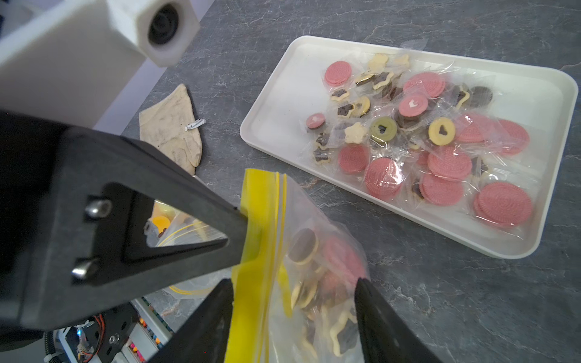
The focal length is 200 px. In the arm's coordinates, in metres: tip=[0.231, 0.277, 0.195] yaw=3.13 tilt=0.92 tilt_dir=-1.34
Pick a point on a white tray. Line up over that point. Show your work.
White tray: at (293, 96)
Spot straight below the gripper: (336, 281)
Offset right in the picture ≈ -0.052 m
Offset up in the picture ≈ 0.280 m
Picture right, in the arm's axes = (cos(yaw), sin(yaw)) = (cos(3.13), sin(3.13)) = (-1.000, 0.012)
Picture up, in the arm's axes = (-sin(yaw), cos(yaw)) = (-0.012, -1.000)
Move = offset right * picture right + offset up * picture up = -0.052 * (-1.000, 0.012) + 0.280 * (-0.012, -1.000) = (0.049, -0.281) m
Goal = tip + move = (0.231, 0.277) + (0.049, -0.281) = (0.280, -0.004) m
Distance to move = sqrt(0.049^2 + (-0.281)^2) = 0.285 m
Lined up already (within 0.02 m)? 0.285 >= 0.02, so no
